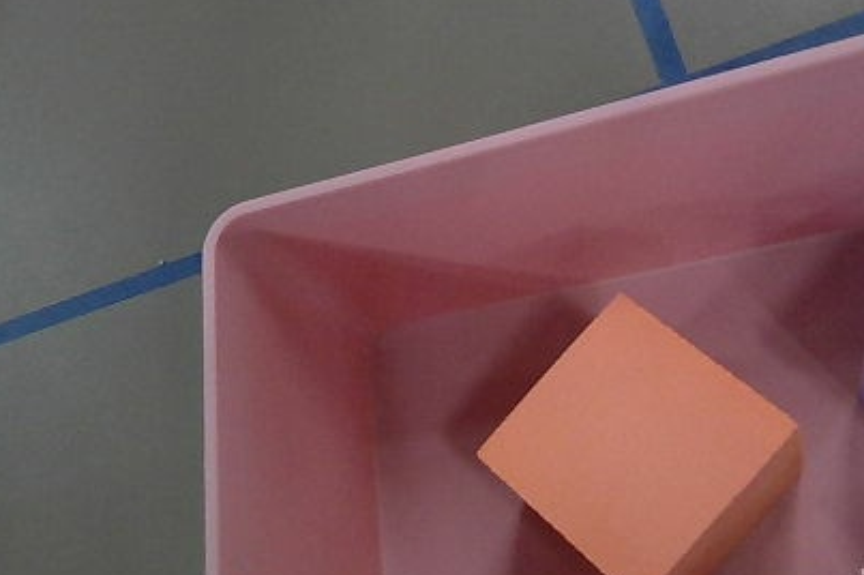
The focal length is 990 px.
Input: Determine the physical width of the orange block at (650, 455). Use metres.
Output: 0.076m
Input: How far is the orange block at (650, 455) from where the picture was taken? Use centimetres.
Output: 27.0cm
